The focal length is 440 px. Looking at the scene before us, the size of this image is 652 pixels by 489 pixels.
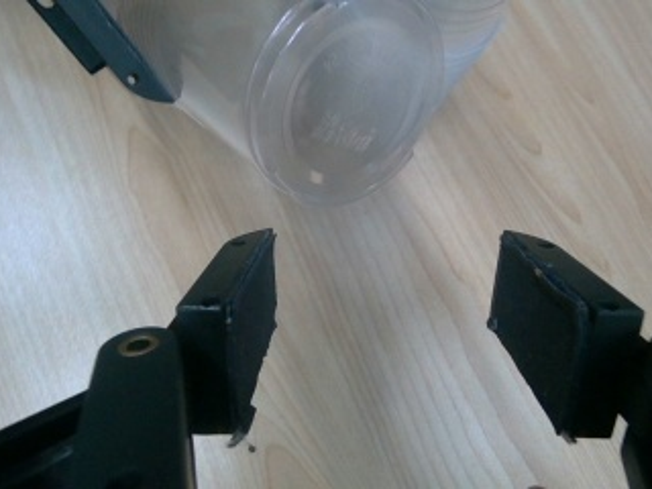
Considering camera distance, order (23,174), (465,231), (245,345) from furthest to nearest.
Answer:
1. (465,231)
2. (23,174)
3. (245,345)

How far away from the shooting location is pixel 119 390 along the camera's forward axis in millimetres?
59

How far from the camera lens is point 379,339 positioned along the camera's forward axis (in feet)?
0.759

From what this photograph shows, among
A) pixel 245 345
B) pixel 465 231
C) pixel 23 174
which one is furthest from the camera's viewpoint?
pixel 465 231

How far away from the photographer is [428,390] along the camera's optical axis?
0.753ft

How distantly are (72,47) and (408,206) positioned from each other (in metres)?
0.178

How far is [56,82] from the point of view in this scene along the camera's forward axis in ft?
0.764

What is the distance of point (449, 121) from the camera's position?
274 millimetres

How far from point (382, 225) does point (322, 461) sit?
0.125m

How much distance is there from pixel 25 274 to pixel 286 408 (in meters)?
0.137

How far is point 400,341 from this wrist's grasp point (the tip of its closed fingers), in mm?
132

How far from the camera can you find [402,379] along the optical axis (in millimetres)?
228

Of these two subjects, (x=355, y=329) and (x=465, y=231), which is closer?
(x=355, y=329)

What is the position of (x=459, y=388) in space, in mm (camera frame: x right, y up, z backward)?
(71, -76, -233)

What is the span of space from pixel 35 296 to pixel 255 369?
16.9 centimetres

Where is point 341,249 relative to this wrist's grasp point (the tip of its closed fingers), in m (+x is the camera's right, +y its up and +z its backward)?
(-0.004, 0.004, -0.128)

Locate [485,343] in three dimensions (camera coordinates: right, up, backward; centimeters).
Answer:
(8.9, -5.5, -24.2)

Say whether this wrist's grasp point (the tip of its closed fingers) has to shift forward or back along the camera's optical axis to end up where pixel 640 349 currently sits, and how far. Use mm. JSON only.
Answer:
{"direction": "back", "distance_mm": 44}

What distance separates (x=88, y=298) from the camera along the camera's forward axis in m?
0.211

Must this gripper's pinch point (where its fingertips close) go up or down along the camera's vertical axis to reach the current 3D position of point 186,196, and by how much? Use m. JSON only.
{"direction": "up", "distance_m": 0.031}

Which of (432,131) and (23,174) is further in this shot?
(432,131)

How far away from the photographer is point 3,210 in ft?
0.699

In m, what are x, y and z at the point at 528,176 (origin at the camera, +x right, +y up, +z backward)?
(0.128, 0.043, -0.275)

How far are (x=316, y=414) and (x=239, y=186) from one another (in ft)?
0.404

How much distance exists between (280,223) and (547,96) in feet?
0.671

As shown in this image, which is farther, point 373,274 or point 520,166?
point 520,166

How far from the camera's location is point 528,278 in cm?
8.6
